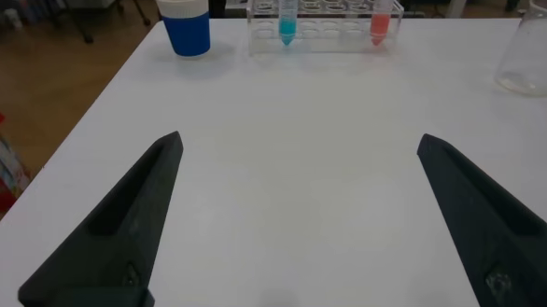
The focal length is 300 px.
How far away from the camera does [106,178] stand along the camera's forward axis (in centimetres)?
30.3

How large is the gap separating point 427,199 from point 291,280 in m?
0.152

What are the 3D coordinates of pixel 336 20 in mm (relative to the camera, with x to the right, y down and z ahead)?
(119, -250, 566)

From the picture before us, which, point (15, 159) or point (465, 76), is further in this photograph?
point (15, 159)

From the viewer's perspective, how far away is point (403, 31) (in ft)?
1.857

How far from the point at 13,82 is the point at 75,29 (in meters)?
0.841

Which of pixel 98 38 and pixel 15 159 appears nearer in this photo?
pixel 15 159

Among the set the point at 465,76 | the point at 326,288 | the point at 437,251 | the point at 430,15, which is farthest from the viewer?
the point at 430,15

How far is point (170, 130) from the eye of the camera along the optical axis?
35.6cm

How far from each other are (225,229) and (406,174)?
187 mm

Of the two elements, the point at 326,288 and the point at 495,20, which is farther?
the point at 495,20

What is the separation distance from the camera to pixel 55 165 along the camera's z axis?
1.039 feet

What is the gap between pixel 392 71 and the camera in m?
0.455

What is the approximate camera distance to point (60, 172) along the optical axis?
0.310 m

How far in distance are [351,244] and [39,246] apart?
0.259 m

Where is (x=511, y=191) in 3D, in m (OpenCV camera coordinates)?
(0.231, 0.037, 0.287)

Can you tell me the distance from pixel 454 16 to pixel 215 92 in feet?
6.176

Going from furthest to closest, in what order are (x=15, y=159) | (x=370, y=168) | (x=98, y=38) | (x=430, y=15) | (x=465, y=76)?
(x=430, y=15)
(x=98, y=38)
(x=15, y=159)
(x=465, y=76)
(x=370, y=168)

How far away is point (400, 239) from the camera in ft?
0.824

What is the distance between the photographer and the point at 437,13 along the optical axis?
2.730 meters

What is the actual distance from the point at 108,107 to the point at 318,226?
309 mm

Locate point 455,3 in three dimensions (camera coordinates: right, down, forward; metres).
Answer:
(1.032, -0.853, 1.687)

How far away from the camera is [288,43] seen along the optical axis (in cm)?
48.9
